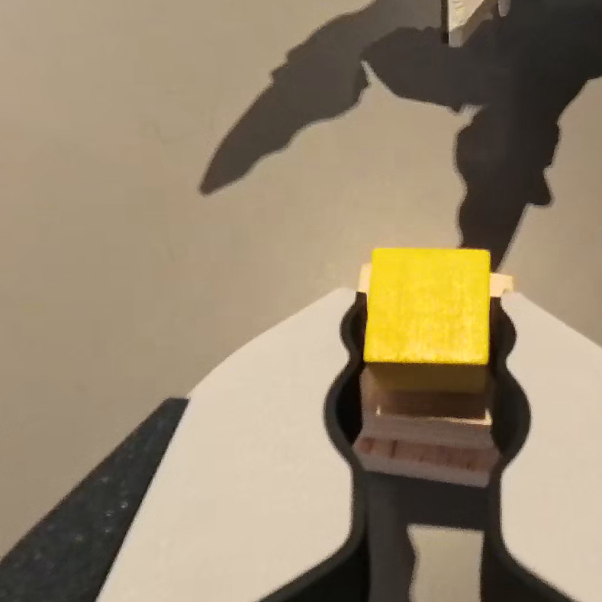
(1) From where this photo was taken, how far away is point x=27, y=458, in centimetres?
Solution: 25.4 cm
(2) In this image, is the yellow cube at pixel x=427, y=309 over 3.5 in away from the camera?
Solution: Yes
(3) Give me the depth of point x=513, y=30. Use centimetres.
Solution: 28.2 cm
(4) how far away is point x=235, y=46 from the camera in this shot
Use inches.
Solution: 12.2 in
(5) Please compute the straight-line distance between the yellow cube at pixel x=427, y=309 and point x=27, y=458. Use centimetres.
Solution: 19.0 cm
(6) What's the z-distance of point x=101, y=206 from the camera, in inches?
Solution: 11.4 in
